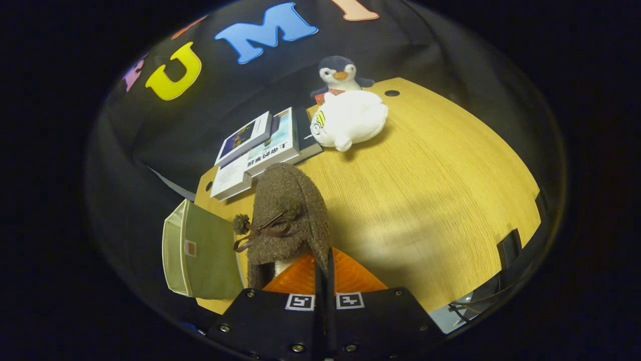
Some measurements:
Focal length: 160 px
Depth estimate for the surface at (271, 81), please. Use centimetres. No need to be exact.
52 cm
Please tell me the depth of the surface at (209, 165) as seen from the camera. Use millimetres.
778 mm
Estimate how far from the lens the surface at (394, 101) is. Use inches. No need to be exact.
16 in
